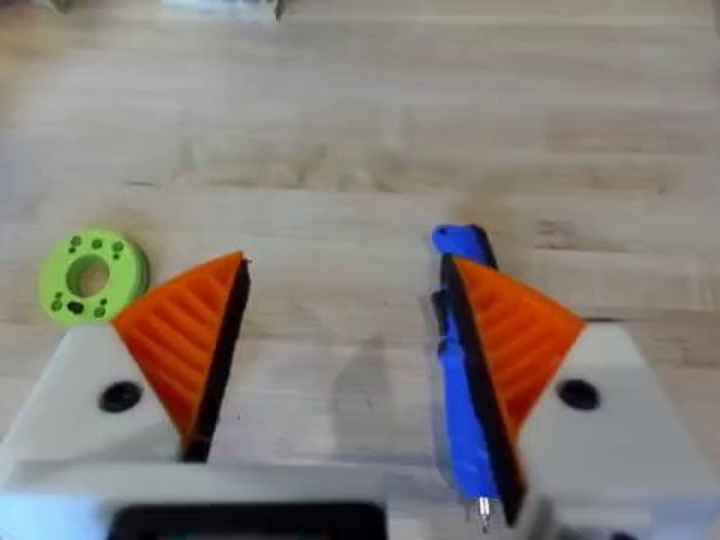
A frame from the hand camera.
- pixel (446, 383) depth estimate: 16.1 inches
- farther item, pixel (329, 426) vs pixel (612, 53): pixel (612, 53)
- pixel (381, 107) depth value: 20.1 inches
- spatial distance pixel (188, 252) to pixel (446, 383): 9.7 inches
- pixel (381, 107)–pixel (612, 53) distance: 8.7 inches
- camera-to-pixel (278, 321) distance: 18.0 inches
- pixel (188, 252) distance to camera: 18.8 inches
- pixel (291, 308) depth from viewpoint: 18.1 inches
